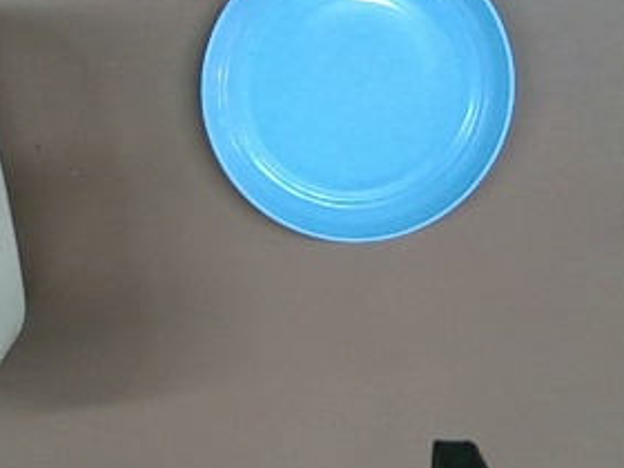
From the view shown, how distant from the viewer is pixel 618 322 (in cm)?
63.3

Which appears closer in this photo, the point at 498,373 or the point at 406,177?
the point at 406,177

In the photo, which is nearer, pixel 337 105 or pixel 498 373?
pixel 337 105

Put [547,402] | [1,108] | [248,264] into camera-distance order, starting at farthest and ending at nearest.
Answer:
[547,402]
[248,264]
[1,108]

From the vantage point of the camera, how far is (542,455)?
658 millimetres

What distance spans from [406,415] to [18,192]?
31.5 cm

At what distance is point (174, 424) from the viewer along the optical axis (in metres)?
0.63

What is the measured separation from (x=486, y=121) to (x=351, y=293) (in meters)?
0.15

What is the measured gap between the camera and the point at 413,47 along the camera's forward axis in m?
0.56

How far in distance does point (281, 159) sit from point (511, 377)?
0.23 metres

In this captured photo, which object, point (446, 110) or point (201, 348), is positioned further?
point (201, 348)

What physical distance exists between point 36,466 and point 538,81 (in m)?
0.45

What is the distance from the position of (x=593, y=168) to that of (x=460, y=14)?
0.14 metres

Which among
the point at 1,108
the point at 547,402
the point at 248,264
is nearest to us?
the point at 1,108

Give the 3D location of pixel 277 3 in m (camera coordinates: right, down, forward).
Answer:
(-0.022, -0.147, 0.539)

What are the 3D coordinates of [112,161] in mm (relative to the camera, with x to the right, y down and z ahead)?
(-135, -49, 574)

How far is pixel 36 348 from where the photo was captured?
23.93 inches

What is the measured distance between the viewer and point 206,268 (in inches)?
23.62

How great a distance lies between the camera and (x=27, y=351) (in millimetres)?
608

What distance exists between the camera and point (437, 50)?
55.8 cm

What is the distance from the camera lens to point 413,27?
21.79 inches

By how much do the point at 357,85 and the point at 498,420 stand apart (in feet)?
0.87

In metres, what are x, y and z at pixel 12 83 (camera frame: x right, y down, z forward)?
(-0.200, -0.100, 0.553)
